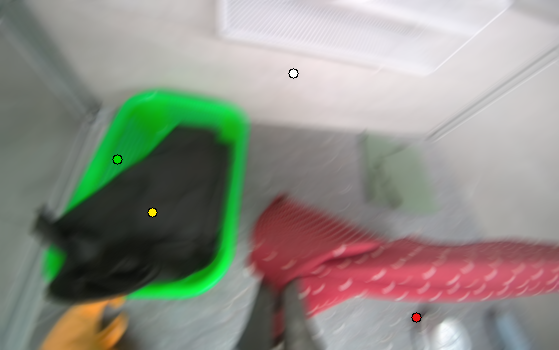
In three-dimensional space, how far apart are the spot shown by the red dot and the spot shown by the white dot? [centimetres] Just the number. 64.1
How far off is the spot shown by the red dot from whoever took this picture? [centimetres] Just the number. 46.4
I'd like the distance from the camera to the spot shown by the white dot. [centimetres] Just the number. 52.1
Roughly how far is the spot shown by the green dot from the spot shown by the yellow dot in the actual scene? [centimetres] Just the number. 12.3
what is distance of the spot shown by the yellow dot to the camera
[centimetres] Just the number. 40.7
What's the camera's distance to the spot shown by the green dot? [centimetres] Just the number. 40.2
